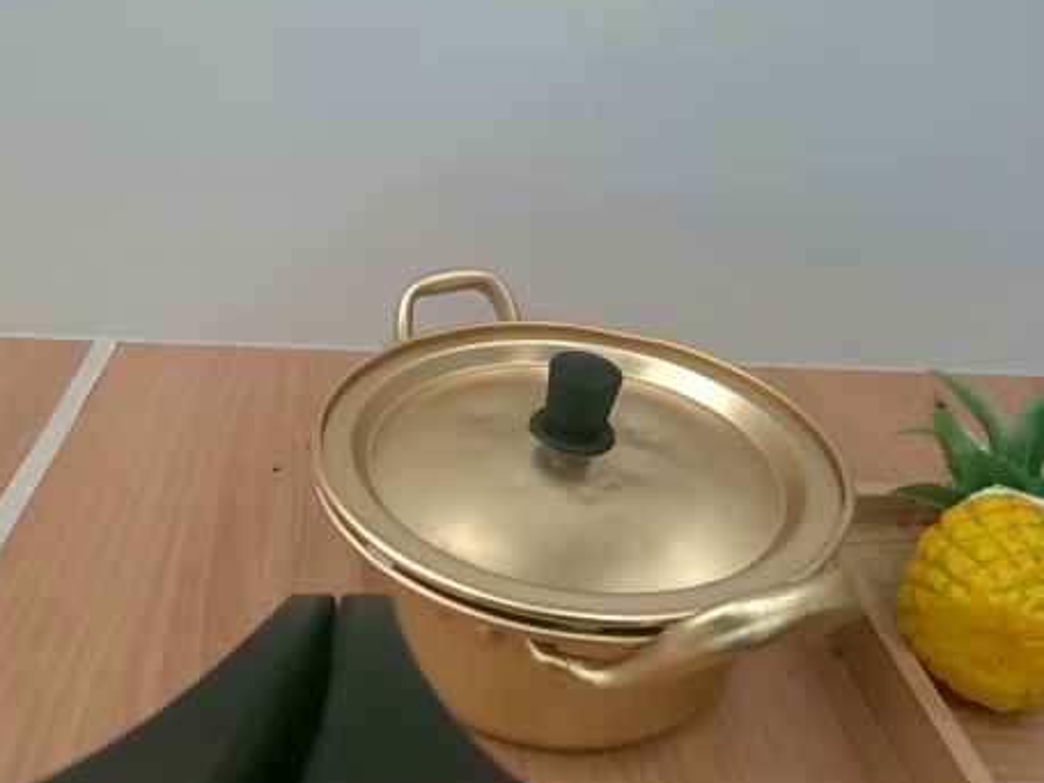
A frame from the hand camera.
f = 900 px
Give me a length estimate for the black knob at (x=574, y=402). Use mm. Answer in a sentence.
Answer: The estimate for the length of the black knob at (x=574, y=402) is 34 millimetres.
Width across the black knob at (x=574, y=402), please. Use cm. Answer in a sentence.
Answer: The real-world width of the black knob at (x=574, y=402) is close to 2.0 centimetres.
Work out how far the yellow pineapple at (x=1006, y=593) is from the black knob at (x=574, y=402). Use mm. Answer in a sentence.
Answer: A straight line from the yellow pineapple at (x=1006, y=593) to the black knob at (x=574, y=402) would be 137 millimetres long.
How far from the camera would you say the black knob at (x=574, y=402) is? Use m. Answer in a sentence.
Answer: From the lens, the black knob at (x=574, y=402) is about 0.273 metres away.
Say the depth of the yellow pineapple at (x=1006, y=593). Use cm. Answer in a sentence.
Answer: From where the picture was taken, the yellow pineapple at (x=1006, y=593) is about 25.8 centimetres away.
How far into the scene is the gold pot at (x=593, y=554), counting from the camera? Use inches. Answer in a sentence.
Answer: In camera coordinates, the gold pot at (x=593, y=554) has a depth of 9.6 inches.
